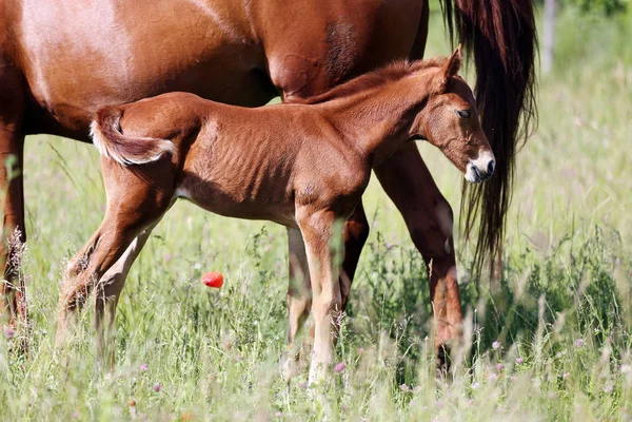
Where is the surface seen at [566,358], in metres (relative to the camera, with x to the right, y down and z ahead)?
(0.97, 0.57, 7.18)

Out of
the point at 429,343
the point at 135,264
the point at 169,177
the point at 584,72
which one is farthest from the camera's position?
the point at 584,72

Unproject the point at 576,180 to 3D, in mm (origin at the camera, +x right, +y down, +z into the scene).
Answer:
(1770, -204, 12609)

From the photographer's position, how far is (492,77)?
26.6 feet

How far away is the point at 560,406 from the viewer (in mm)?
6227

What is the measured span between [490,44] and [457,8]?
213 mm

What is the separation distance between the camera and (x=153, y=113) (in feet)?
20.7

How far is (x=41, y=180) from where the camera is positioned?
13141 millimetres

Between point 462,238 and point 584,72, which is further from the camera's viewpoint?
point 584,72

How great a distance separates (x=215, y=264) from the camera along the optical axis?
9891mm

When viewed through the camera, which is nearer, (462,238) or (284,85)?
(284,85)

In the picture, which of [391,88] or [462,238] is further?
[462,238]

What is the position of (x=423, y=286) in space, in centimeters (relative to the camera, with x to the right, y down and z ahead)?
(55, 39, 953)

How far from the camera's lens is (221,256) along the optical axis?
33.2 feet

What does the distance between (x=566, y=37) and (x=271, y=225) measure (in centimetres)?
1165

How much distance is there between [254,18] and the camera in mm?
7133

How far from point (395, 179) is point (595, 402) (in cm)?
174

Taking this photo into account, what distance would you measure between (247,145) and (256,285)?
10.2 feet

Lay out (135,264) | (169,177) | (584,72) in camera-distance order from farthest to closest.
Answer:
(584,72)
(135,264)
(169,177)

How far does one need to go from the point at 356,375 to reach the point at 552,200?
17.0ft

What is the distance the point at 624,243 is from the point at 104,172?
4765 millimetres

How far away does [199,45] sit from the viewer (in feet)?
23.2

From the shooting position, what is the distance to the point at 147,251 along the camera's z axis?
10.4m
